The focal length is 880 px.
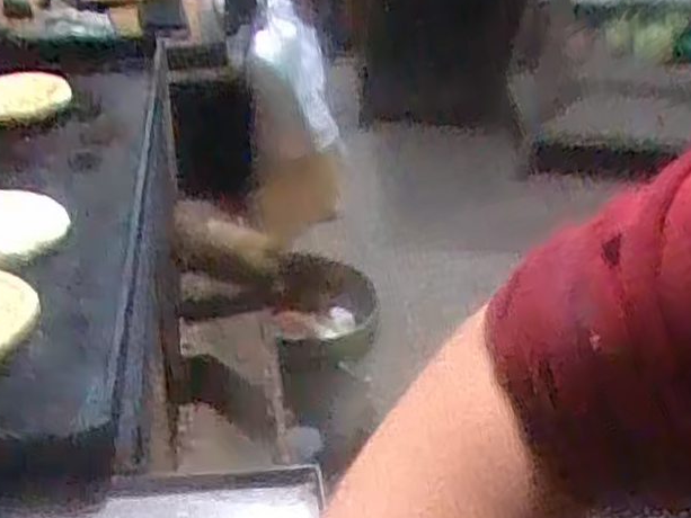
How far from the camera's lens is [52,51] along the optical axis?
3.586 ft

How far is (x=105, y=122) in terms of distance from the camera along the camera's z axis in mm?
849

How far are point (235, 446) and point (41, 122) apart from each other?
1.205 feet

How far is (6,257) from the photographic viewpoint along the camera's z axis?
0.679m

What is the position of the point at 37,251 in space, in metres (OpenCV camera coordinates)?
(-0.241, -0.006, 0.674)

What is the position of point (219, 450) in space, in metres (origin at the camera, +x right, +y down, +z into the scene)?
(-0.114, 0.172, 0.780)

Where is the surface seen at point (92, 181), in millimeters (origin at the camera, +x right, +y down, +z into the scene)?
(-267, -82, 916)

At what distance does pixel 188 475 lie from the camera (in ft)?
2.547

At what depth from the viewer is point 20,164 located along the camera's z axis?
902mm

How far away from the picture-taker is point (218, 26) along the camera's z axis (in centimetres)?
91.6

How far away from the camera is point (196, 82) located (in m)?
1.039

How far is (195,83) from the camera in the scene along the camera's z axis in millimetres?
1043

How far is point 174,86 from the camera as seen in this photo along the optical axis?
40.14 inches
